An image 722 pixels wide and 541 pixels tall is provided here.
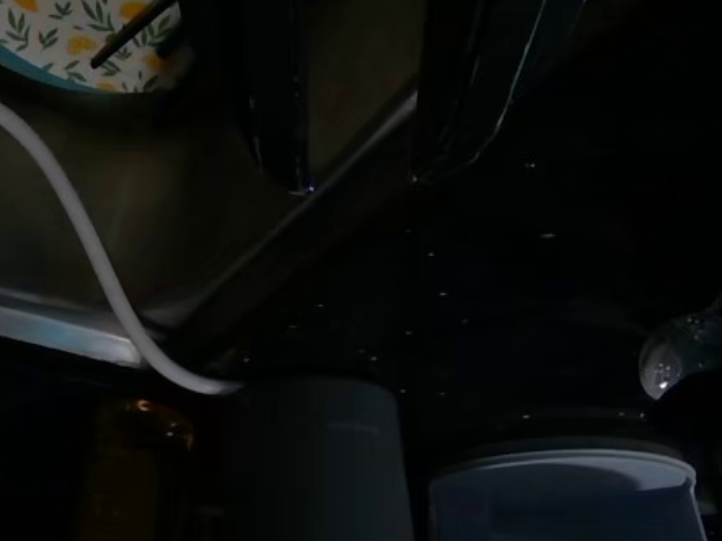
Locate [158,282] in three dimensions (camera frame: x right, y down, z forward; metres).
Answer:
(-0.131, 0.008, 0.409)

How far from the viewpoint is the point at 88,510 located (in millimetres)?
416

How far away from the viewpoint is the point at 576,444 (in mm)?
504

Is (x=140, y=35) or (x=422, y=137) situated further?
(x=140, y=35)

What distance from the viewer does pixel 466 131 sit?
0.092 m

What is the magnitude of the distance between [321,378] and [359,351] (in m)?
0.033

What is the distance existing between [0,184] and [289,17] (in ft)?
1.286

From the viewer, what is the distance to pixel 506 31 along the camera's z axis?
7.4cm

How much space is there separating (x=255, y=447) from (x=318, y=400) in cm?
4.9

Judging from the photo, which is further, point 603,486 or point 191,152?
point 603,486

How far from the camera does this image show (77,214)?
0.400m

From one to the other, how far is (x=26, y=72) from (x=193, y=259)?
18.4cm

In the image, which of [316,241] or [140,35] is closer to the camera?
[316,241]

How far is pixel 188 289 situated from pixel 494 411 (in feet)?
0.775

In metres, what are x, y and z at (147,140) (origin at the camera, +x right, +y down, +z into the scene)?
(-0.153, -0.093, 0.450)

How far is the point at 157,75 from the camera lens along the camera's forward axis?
0.451 meters

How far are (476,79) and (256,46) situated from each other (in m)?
0.027

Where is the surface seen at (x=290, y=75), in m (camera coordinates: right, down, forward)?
(-0.009, -0.025, 0.082)

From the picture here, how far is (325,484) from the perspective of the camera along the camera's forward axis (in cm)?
37.2

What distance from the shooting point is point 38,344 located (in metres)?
0.403

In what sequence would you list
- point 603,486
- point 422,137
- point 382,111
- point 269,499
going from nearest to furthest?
point 422,137
point 382,111
point 269,499
point 603,486

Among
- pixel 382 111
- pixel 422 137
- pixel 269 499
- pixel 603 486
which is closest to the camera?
pixel 422 137

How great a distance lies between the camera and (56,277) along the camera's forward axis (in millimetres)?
396
